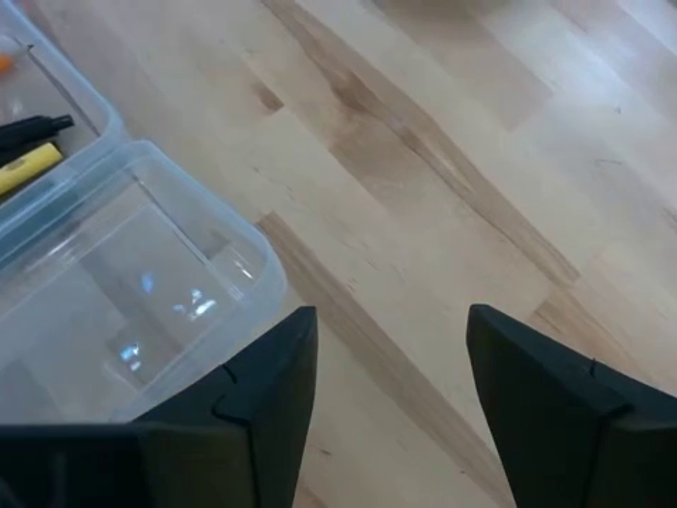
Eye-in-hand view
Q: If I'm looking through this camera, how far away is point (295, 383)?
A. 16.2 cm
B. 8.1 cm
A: B.
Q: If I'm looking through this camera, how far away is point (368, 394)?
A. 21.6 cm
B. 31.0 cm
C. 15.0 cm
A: A.
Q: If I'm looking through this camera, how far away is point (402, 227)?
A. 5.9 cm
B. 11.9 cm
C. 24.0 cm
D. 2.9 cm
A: C.
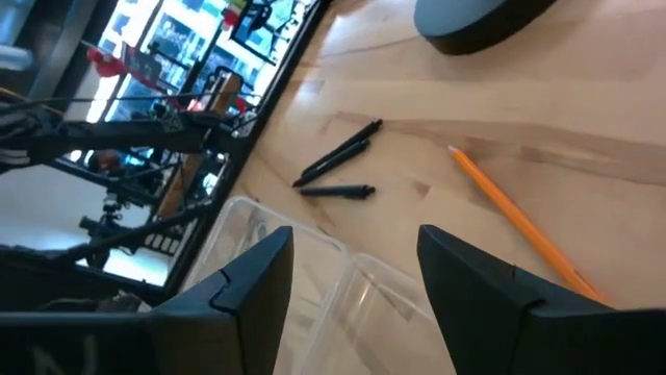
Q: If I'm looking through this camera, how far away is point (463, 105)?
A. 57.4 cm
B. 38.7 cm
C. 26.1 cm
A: C.
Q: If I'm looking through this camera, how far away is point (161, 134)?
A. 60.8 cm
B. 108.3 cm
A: A.
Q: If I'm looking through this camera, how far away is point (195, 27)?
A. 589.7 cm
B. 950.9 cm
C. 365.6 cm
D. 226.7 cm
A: C.
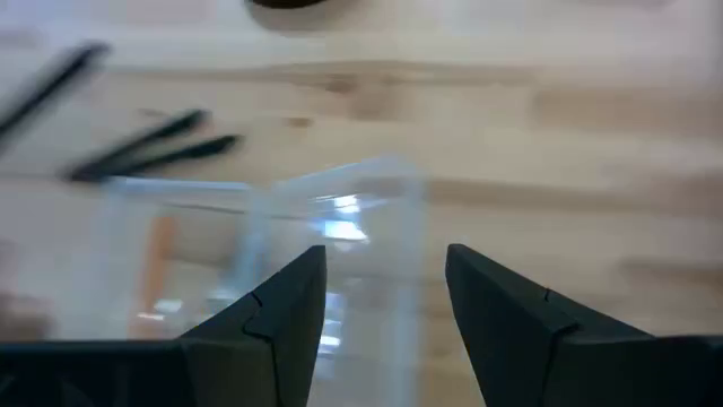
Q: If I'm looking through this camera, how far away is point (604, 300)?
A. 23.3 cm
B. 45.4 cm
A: A.
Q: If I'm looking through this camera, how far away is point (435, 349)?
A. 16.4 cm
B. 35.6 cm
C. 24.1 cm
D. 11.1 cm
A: C.
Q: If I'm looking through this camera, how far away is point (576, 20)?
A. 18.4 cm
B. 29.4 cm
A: B.
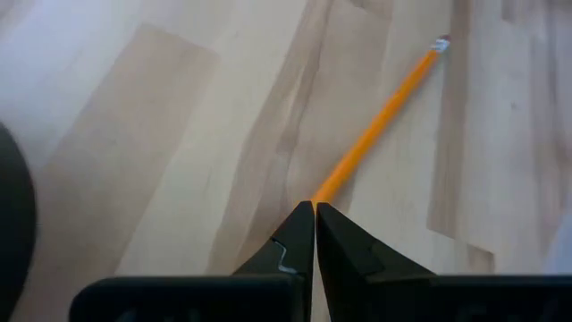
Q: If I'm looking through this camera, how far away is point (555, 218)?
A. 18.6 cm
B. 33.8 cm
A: A.
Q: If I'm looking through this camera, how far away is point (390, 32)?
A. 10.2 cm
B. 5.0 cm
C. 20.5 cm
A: C.
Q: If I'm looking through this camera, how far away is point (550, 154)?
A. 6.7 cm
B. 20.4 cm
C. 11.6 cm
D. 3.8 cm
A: B.
